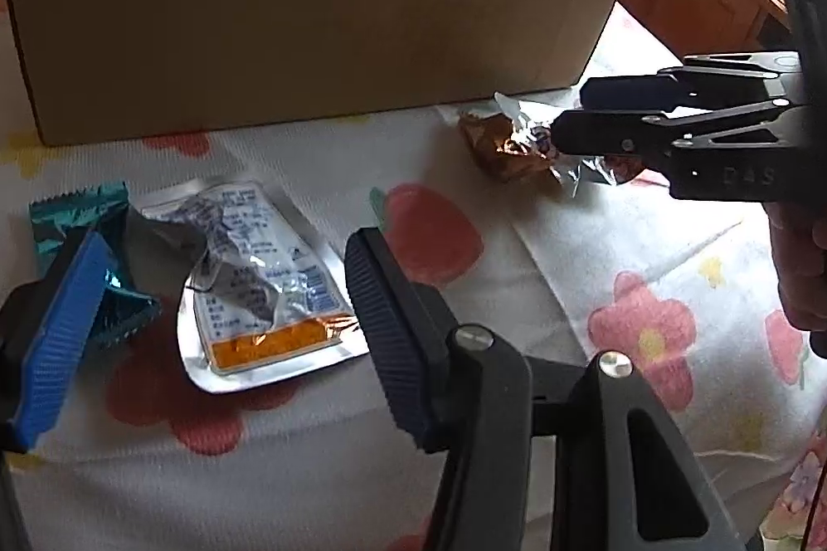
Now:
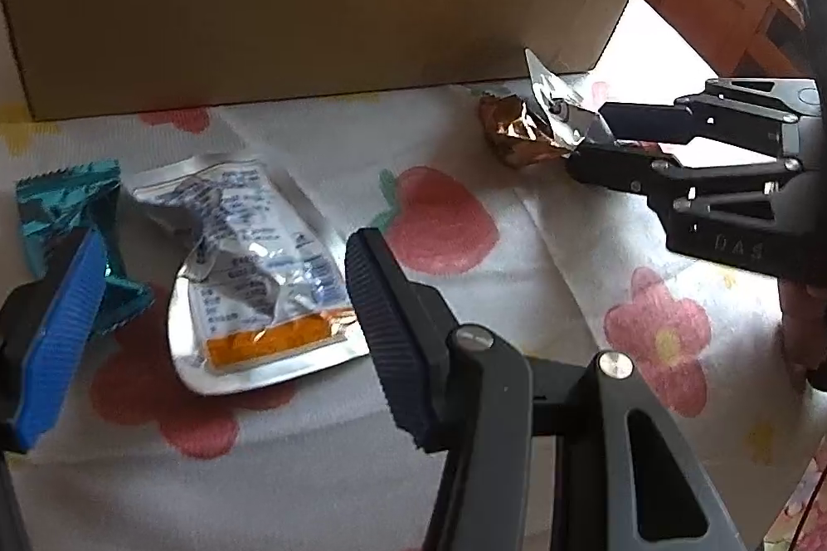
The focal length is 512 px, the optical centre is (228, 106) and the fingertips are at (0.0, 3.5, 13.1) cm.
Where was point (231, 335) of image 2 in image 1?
[234, 339]
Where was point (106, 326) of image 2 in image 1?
[118, 334]
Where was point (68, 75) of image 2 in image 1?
[76, 103]
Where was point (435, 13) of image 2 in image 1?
[419, 40]
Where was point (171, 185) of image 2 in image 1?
[175, 204]
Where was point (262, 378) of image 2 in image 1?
[264, 378]
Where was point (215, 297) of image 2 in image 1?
[218, 305]
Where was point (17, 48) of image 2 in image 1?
[29, 79]
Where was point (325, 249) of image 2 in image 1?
[319, 261]
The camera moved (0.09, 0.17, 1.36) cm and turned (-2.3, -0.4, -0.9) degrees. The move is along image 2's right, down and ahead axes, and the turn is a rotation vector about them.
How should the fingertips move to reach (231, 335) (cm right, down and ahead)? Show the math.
In image 1: (234, 339)
Lens distortion: too large to triangulate
Depth by eye ≈ 12.2 cm
Right of the camera ≈ 0.1 cm
Down from the camera ≈ 5.9 cm
Offset = (right, down, depth) − fingertips = (0.1, 5.9, 12.2) − (0.0, 3.5, 13.1) = (0.1, 2.4, -0.9) cm
Between the fingers? no
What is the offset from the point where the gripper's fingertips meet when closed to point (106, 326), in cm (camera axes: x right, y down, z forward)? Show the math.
In image 1: (118, 334)
Lens distortion: too large to triangulate
Depth by eye ≈ 12.3 cm
Right of the camera ≈ -3.2 cm
Down from the camera ≈ 5.8 cm
Offset = (right, down, depth) − fingertips = (-3.2, 5.8, 12.3) − (0.0, 3.5, 13.1) = (-3.2, 2.3, -0.8) cm
Between the fingers? no
